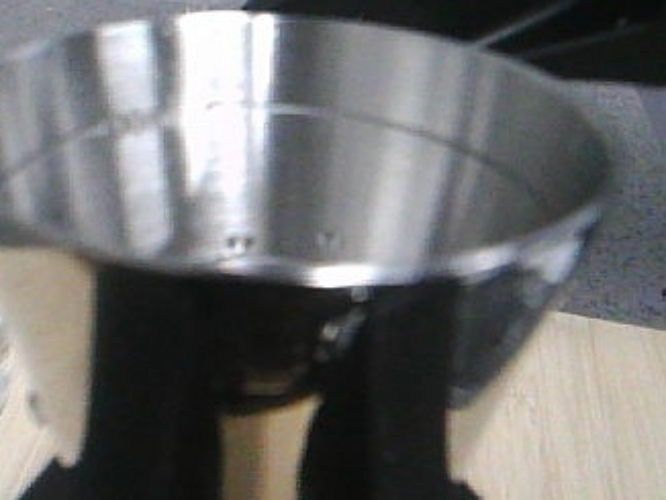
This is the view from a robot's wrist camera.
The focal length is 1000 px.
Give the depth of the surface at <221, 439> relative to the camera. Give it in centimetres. 6.9
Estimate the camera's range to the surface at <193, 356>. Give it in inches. 2.5
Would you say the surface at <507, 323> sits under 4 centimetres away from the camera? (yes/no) No.
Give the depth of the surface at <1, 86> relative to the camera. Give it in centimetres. 9.5
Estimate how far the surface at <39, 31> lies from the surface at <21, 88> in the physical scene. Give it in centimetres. 41.6
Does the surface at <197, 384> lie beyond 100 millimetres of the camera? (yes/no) No.
